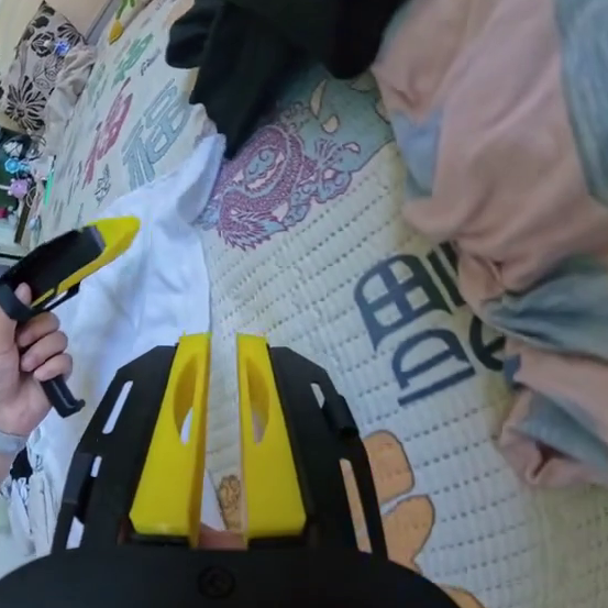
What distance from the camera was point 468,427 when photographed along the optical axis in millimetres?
123

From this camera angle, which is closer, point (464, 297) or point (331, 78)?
point (464, 297)

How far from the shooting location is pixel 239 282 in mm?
206

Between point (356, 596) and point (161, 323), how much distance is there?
254 millimetres

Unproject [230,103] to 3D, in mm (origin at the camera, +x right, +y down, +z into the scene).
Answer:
(-51, -168, 229)

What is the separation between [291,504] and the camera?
0.197ft

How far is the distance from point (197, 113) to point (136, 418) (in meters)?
0.308

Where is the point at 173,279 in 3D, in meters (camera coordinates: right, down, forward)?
(-0.110, -0.023, 0.248)

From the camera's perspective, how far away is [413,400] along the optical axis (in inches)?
5.45

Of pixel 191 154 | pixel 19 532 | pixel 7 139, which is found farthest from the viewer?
pixel 7 139

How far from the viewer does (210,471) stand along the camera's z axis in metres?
0.192

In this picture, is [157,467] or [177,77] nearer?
[157,467]

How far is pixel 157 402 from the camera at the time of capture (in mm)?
78

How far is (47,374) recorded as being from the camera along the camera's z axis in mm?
181

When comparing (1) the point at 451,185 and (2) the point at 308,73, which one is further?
(2) the point at 308,73

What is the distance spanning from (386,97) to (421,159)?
59 mm

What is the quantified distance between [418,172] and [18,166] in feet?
6.879

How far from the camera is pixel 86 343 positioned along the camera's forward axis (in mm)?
353

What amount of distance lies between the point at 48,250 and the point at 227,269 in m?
0.130

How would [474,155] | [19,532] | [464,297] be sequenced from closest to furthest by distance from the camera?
[474,155] → [464,297] → [19,532]

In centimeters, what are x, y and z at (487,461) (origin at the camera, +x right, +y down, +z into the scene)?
(8.4, 6.3, 11.5)

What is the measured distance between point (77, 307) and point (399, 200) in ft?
1.509

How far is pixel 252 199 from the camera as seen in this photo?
0.695 ft
